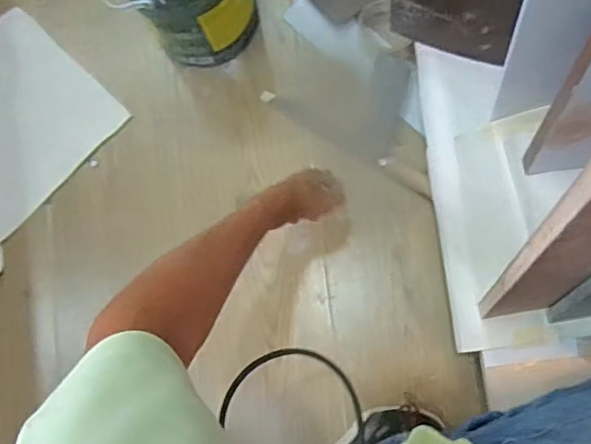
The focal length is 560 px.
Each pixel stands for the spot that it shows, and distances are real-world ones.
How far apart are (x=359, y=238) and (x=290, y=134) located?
190 mm

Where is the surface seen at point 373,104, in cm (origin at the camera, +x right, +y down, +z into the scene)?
(11.3, -16.6, 81.0)

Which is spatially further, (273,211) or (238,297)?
(238,297)

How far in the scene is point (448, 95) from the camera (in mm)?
712

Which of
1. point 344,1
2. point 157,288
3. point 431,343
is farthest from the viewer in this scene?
point 344,1

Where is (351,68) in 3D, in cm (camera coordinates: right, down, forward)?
(8.5, -22.3, 83.9)

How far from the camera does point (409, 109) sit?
835mm

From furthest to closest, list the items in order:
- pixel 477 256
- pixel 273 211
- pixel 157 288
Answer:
pixel 477 256, pixel 273 211, pixel 157 288

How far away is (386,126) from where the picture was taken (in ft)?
2.669

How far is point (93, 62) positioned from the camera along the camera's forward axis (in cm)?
92.5

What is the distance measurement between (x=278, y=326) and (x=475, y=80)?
0.419 meters

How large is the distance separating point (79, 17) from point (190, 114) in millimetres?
247

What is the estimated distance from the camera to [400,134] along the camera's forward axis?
826 millimetres

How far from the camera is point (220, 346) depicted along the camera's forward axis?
78.6cm

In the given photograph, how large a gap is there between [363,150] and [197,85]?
282 millimetres

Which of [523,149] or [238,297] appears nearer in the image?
[523,149]

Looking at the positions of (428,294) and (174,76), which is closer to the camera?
(428,294)

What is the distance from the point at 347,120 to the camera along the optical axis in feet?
2.696

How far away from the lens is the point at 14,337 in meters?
0.845

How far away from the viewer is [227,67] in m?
0.899

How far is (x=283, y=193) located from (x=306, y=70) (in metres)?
0.371

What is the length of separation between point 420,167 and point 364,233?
0.127 meters

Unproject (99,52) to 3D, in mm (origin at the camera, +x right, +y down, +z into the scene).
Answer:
(-308, -265, 925)
